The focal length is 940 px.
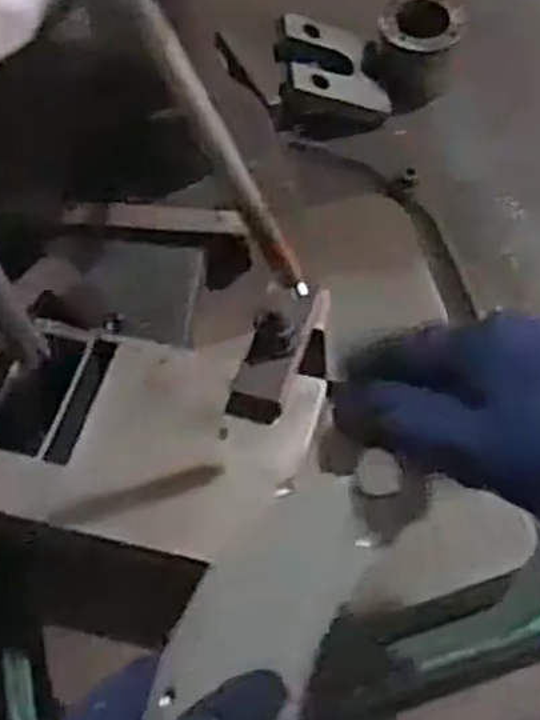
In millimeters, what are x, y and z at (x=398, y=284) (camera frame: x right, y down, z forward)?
(91, -54, 652)

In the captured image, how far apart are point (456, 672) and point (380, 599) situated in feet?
0.224

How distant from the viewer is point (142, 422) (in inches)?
21.69

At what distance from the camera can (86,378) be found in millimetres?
567

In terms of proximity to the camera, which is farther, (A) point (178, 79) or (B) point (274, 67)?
(B) point (274, 67)

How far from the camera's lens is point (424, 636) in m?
0.604

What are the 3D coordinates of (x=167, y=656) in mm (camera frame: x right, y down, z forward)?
(-41, 122, 411)

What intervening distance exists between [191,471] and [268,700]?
16.5cm

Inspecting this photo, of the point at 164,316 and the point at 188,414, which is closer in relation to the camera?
the point at 188,414

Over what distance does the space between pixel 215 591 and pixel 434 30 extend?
55.5 centimetres

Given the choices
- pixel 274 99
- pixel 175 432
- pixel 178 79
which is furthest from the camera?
pixel 274 99

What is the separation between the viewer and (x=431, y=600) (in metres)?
0.596

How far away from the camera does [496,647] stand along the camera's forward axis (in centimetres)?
59.5

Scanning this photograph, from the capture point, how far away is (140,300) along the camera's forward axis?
0.637 m

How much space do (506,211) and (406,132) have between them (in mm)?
109

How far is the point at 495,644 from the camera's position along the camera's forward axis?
596 mm

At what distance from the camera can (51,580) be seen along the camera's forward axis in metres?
0.599

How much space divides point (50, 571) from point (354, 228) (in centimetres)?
29.9

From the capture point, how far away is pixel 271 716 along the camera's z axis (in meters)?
0.393

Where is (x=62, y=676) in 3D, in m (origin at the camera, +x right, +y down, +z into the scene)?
(-0.117, 0.180, 0.574)

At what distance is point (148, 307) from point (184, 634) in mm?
275

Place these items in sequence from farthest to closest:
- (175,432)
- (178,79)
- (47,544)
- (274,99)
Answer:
(274,99) > (47,544) > (175,432) > (178,79)
